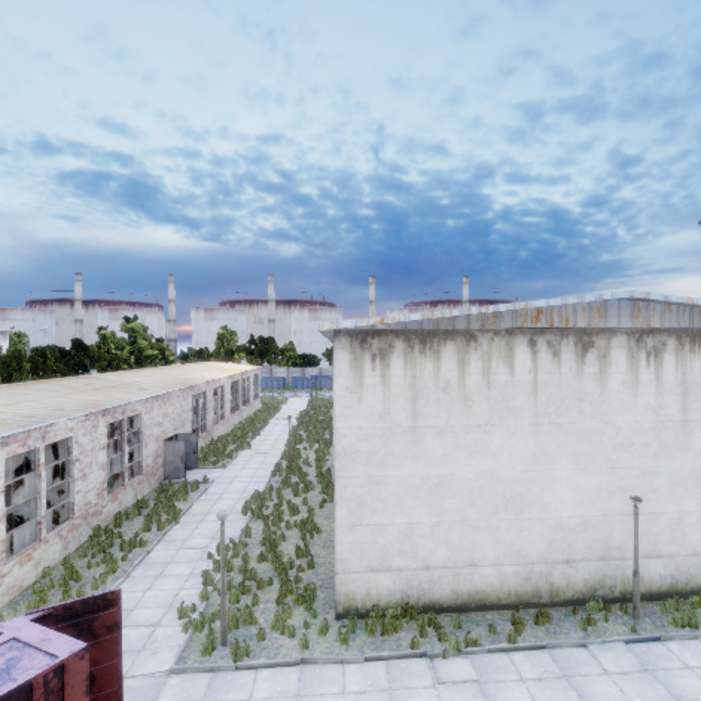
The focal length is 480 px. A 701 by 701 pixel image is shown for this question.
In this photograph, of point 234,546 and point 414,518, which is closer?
point 414,518

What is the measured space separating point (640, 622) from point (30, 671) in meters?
13.7

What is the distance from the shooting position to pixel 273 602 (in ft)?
46.6

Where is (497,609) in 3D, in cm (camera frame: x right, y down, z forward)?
(422, 738, 1322)

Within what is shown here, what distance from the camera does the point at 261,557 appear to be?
16787mm

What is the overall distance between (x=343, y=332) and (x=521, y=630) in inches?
359

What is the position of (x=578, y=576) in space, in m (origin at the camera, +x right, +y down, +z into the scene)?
(6.60, 6.55, 13.28)

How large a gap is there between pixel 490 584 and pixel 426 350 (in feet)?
22.6

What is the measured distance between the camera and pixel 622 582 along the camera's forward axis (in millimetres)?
13316

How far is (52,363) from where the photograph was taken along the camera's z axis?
44.3 meters

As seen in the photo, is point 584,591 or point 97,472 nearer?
point 584,591

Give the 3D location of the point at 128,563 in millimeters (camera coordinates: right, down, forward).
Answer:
(-7685, 7482, 17160)

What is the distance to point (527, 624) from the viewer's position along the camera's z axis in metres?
12.2

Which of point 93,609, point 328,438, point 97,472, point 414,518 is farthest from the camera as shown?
point 328,438

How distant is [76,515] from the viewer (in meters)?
18.6

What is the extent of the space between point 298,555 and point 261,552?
1311 millimetres

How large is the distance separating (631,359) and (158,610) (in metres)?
15.4

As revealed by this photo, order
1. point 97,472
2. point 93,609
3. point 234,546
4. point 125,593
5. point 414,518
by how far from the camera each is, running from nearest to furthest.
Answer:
point 93,609 < point 414,518 < point 125,593 < point 234,546 < point 97,472

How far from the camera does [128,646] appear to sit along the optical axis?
1236cm

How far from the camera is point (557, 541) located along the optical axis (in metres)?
13.3

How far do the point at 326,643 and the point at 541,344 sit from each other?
976 centimetres

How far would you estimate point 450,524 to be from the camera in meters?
13.2

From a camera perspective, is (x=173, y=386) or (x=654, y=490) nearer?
(x=654, y=490)
